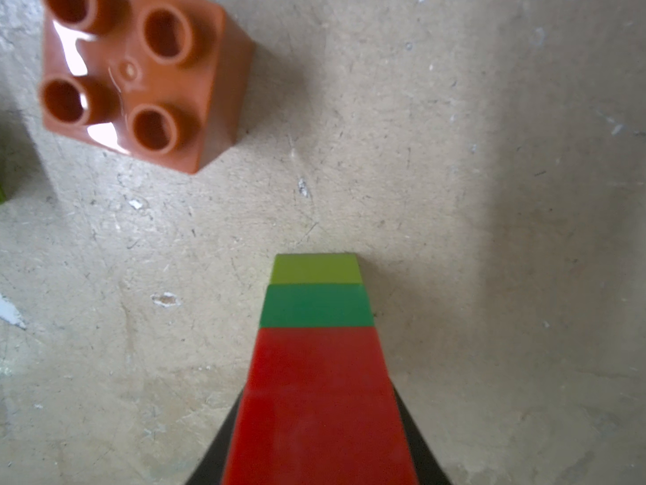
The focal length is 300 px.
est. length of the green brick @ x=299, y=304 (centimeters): 3.1
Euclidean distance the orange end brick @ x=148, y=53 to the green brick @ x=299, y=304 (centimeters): 6.7
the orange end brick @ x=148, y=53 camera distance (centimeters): 5.3
